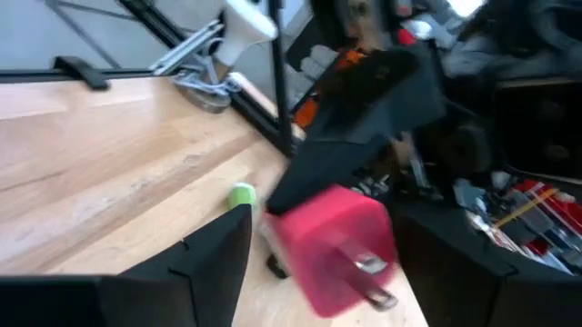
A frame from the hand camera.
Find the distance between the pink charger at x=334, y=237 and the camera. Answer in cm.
9.3 centimetres
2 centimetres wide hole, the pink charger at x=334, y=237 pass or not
no
